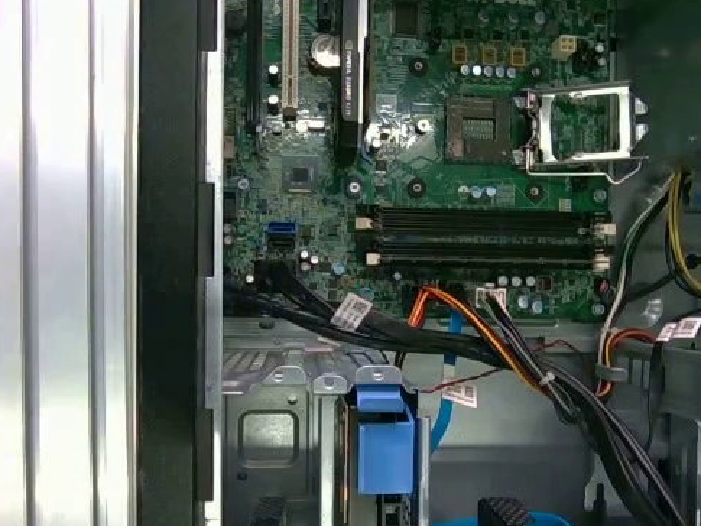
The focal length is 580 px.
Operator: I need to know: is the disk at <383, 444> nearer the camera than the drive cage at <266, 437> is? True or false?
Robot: true
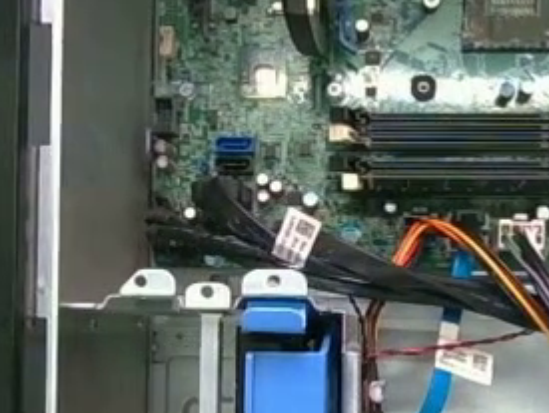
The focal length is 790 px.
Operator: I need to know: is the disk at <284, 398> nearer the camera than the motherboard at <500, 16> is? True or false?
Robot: true
